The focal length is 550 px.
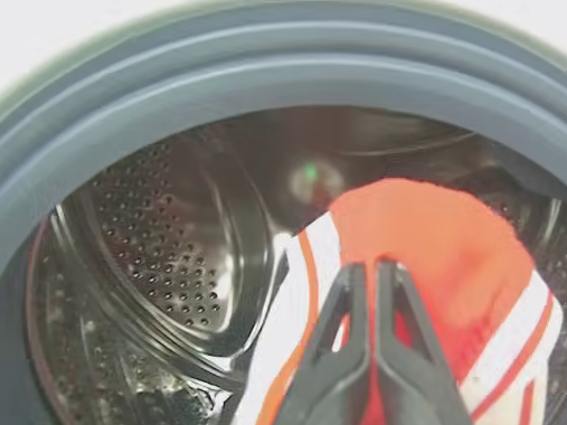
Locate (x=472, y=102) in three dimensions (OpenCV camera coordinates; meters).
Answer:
(0.062, -0.036, 0.176)

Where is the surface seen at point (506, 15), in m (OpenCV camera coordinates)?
(0.070, -0.063, 0.169)

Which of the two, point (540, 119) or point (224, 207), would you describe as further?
point (224, 207)

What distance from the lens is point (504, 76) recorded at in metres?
0.173

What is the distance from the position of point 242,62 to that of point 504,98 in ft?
0.279

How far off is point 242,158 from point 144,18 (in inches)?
15.73

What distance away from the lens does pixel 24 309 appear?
0.290 metres

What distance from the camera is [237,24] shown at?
0.579 ft

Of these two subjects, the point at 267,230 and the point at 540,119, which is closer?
the point at 540,119

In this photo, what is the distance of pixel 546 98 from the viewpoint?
0.175 metres

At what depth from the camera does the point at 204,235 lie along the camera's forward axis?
0.619 metres

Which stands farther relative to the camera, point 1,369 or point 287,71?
point 1,369

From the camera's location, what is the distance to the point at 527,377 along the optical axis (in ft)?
0.414

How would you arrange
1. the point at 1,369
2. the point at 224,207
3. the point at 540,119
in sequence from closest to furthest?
the point at 540,119 < the point at 1,369 < the point at 224,207

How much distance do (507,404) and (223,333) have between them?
0.546 meters

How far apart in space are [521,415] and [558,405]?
0.218 meters

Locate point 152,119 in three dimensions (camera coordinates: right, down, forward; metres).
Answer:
(-0.041, -0.029, 0.187)

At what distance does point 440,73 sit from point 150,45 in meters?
0.090

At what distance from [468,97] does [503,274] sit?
7.1 centimetres

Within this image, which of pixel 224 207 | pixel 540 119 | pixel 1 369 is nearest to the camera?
pixel 540 119

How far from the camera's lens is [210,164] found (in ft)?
1.925

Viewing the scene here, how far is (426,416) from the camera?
0.246 ft

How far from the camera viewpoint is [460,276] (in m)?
0.125
